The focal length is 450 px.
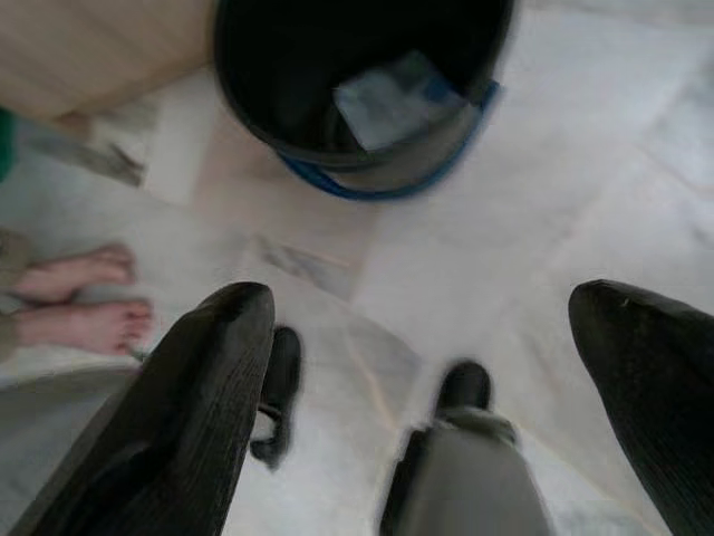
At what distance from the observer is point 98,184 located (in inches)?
32.93

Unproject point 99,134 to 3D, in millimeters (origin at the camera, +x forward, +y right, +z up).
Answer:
(846, -487, 248)

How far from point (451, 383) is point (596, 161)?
35.9 centimetres

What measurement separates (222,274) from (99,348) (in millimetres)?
244

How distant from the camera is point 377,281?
26.06 inches

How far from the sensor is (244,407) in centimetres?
8.4

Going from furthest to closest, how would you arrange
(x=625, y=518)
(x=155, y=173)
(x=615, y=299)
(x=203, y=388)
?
(x=155, y=173) → (x=625, y=518) → (x=615, y=299) → (x=203, y=388)

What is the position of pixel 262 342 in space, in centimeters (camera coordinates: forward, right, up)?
(9.7, -2.0, -1.6)

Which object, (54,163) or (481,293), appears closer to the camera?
(481,293)

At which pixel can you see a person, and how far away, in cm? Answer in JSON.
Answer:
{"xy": [84, 326], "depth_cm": 73.6}

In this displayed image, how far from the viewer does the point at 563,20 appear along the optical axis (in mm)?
638

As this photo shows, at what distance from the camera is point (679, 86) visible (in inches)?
23.57

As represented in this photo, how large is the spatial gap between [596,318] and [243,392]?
2.75 inches

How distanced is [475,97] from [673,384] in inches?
13.85

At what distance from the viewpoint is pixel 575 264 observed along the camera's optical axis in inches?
23.81

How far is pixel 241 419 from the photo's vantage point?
8.2cm

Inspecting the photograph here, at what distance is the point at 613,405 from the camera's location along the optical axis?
87 mm

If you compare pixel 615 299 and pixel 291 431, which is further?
pixel 291 431
